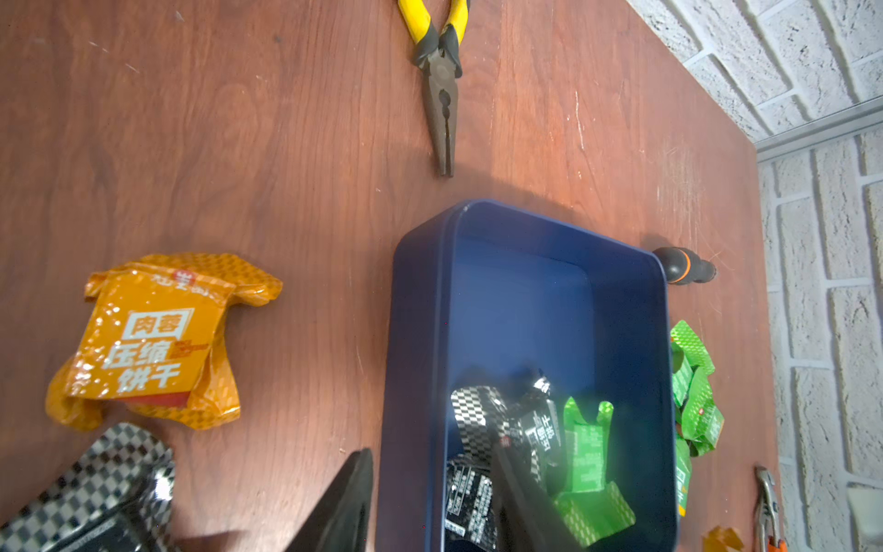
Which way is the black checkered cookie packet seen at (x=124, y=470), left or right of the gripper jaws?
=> left
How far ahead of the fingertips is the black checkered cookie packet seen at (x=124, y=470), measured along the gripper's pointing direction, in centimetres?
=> 0.6
